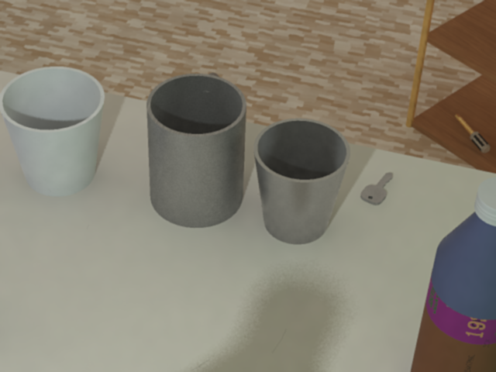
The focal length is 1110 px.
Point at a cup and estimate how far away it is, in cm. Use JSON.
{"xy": [299, 159], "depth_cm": 91.2}
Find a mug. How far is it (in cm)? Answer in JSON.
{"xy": [196, 163], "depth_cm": 86.2}
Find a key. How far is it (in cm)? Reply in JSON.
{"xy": [376, 191], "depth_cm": 94.6}
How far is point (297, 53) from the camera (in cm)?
230.0
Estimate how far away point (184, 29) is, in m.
2.35
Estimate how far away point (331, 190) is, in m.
0.86
